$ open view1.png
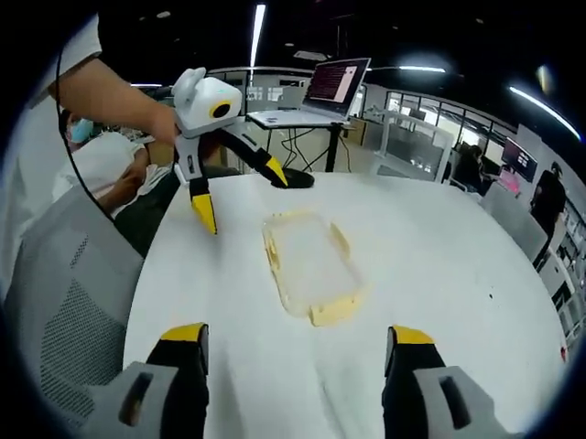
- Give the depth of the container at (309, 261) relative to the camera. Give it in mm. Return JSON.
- {"result_mm": 272}
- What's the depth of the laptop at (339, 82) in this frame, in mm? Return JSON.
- {"result_mm": 489}
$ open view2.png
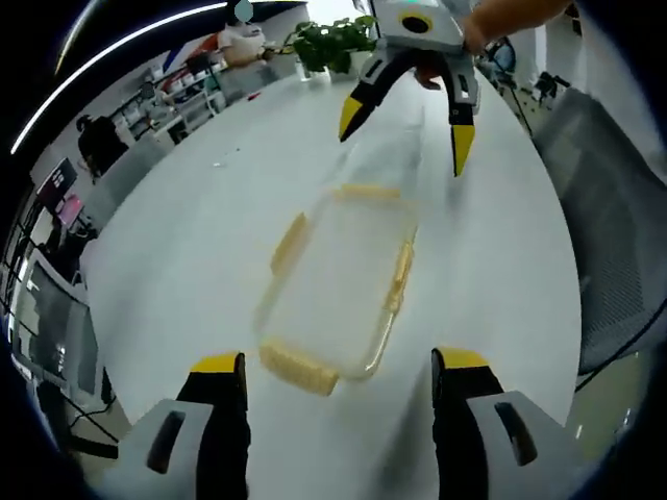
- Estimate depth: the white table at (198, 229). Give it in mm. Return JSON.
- {"result_mm": 279}
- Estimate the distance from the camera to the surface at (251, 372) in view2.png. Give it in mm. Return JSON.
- {"result_mm": 155}
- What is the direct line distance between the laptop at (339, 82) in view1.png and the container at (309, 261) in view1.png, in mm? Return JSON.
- {"result_mm": 605}
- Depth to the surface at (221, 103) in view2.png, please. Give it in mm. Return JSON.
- {"result_mm": 2203}
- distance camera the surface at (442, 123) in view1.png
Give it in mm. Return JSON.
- {"result_mm": 3324}
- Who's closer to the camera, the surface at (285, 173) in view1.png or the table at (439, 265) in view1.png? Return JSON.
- {"result": "table at (439, 265) in view1.png"}
